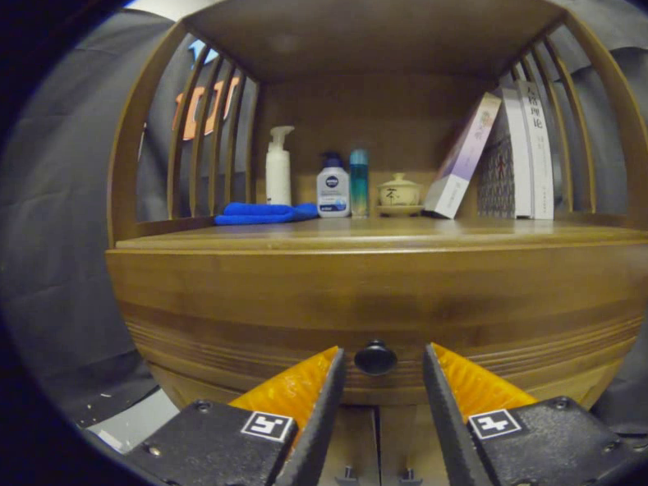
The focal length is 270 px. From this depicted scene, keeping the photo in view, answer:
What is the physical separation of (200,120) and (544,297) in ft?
1.667

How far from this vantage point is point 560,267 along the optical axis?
0.402 feet

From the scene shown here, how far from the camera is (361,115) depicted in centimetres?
48.1

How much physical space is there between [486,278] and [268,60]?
1.867 ft

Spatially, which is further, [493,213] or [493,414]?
[493,213]

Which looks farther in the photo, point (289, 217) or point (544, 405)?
point (289, 217)

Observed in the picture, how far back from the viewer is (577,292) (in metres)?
0.122

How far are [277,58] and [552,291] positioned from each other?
0.599 metres

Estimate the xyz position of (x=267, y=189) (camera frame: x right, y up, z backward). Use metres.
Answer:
(-0.107, 0.111, -0.470)

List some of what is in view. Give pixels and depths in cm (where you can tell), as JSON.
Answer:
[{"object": "countertop", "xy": [377, 234]}, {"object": "knob", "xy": [375, 358], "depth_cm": 14.6}, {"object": "shut drawer", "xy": [385, 306], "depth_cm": 15.2}]

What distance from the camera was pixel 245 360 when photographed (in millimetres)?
185

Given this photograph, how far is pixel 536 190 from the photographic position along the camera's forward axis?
10.69 inches

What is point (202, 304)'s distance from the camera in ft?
0.607

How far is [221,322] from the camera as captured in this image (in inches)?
7.22

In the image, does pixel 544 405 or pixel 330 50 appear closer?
pixel 544 405

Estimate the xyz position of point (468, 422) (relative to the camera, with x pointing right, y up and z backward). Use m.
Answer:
(0.043, -0.071, -0.058)

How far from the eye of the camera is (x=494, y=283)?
0.435 ft

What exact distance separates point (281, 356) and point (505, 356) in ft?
0.544
